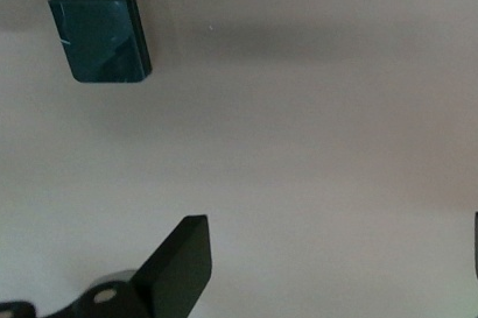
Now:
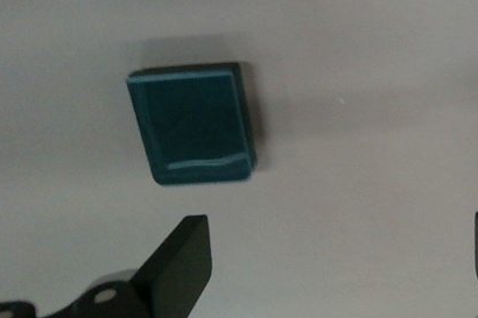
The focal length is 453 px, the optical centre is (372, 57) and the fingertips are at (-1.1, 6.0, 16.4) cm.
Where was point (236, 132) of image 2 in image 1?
[131, 46]
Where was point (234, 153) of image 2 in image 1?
[133, 64]
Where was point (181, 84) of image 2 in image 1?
[92, 7]
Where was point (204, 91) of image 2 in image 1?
[109, 15]
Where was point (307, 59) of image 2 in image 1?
out of view
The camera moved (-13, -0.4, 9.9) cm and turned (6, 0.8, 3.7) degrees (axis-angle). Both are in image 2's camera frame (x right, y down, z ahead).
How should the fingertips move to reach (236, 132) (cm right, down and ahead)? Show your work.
Match in image 1: (131, 46)
Lens distortion: small
Without the rotation = (131, 46) rotated by (-6, -0.8, -3.7) degrees = (123, 110)
Disparity in x = 123 - 236 = -113 px
Pixels from centre = 123 - 372 = -249 px
Depth = (focal length * move right - pixels from centre * move ahead) / disparity = (453 * (-13) - (-249) * 9.9) / (-113) = (-5889 - (-2465.1)) / (-113) = -3423.9 / (-113) = 30.3 cm
Right of the camera = (x - centre x) * depth / focal length = (236 - 372) * 30.3 / 453 = -9.1 cm
Down from the camera = (y - centre y) * depth / focal length = (132 - 57) * 30.3 / 453 = 5.0 cm
Offset = (right, down, depth) - fingertips = (-9.1, 5.0, 30.3) - (-1.1, 6.0, 16.4) = (-8.0, -1.0, 13.9) cm
Between the fingers? no
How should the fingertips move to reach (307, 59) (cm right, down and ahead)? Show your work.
Match in image 1: out of view, so can't triangulate
Depth: about 29.7 cm
Right of the camera = (x - centre x) * depth / focal length = (307 - 372) * 29.7 / 453 = -4.3 cm
Down from the camera = (y - centre y) * depth / focal length = (59 - 57) * 29.7 / 453 = 0.1 cm
Offset = (right, down, depth) - fingertips = (-4.3, 0.1, 29.7) - (-1.1, 6.0, 16.4) = (-3.2, -5.9, 13.3) cm
Between the fingers? no
